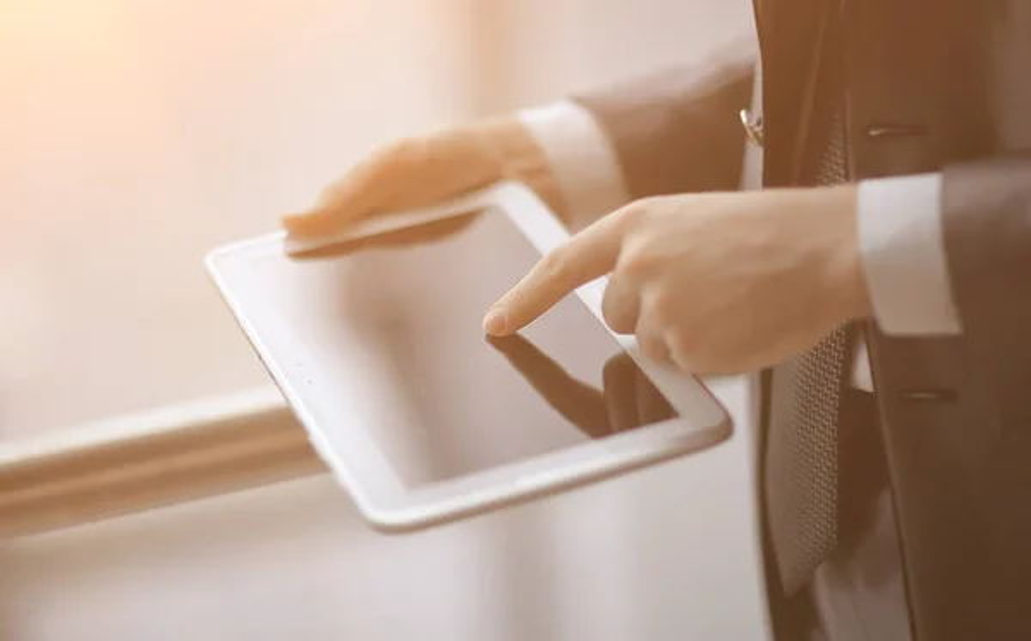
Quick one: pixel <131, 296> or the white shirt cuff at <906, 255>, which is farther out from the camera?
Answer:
pixel <131, 296>
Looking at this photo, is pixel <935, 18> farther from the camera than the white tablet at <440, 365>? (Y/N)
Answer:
N.
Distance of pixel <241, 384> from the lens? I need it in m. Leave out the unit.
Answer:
1.095
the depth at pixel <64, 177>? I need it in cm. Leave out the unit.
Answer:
108.6
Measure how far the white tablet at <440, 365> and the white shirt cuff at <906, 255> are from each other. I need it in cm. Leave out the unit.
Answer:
28.1
